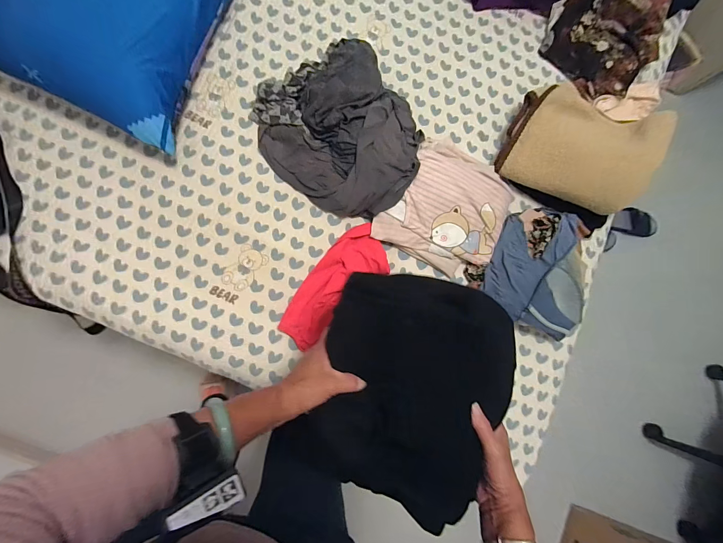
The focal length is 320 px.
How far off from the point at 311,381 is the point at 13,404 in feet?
5.452

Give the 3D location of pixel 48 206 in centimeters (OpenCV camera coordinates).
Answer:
(-67.7, -14.0, 68.4)

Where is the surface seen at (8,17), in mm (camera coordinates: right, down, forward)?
(-633, -455, 567)

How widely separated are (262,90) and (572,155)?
2.355 feet

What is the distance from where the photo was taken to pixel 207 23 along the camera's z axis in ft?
2.322

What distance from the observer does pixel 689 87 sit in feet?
5.244

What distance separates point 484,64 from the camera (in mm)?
849

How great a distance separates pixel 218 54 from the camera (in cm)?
77.3

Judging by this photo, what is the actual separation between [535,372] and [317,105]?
80.7 centimetres

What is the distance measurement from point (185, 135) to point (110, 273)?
1.150ft

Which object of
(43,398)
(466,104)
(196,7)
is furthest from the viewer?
(43,398)

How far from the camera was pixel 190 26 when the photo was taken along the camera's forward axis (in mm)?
658

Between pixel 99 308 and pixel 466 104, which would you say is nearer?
pixel 99 308

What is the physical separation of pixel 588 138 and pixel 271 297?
800mm

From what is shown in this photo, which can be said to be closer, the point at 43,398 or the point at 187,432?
the point at 187,432

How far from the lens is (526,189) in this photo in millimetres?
801

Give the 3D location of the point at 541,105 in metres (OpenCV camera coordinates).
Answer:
(0.420, -0.387, 0.740)

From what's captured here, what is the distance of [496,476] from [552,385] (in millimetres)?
478

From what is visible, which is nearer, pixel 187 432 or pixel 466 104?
pixel 187 432

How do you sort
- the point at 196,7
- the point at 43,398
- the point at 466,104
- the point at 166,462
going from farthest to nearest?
the point at 43,398, the point at 466,104, the point at 196,7, the point at 166,462

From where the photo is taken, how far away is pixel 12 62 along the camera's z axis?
1.942ft

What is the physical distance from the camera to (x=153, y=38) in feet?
2.001

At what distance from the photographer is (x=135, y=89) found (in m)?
0.616
